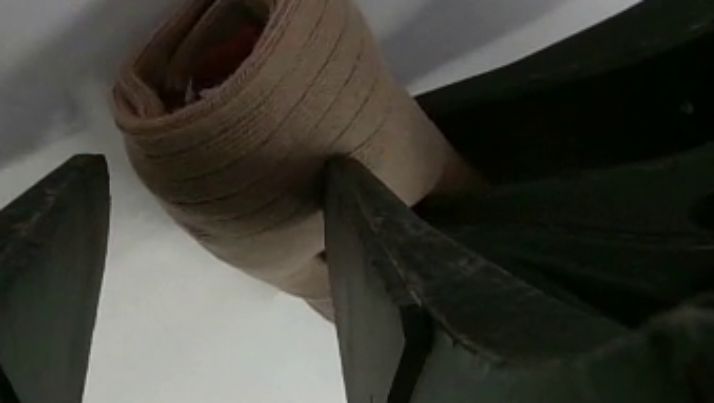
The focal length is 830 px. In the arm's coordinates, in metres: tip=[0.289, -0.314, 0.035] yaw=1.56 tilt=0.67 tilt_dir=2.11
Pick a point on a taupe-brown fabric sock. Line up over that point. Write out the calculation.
Taupe-brown fabric sock: pixel (232, 150)
Going straight down, the gripper lands at: (213, 169)
Gap right in the image ≈ -0.001 m
Gap up in the image ≈ 0.010 m
Image right, in the arm's axes = (cos(yaw), sin(yaw)) = (cos(1.56), sin(1.56)) = (0.011, 1.000)
Image up, in the arm's axes = (-sin(yaw), cos(yaw)) = (-1.000, 0.011)
Move = gap right × image right + gap up × image up = -0.001 × (0.011, 1.000) + 0.010 × (-1.000, 0.011) = (-0.010, -0.001) m
New position = tip + move = (0.289, -0.314) + (-0.010, -0.001) = (0.279, -0.315) m
Distance to move = √((-0.010)² + (-0.001)²) = 0.010 m
Already lined up (within 0.02 m)? 0.010 < 0.02, so yes
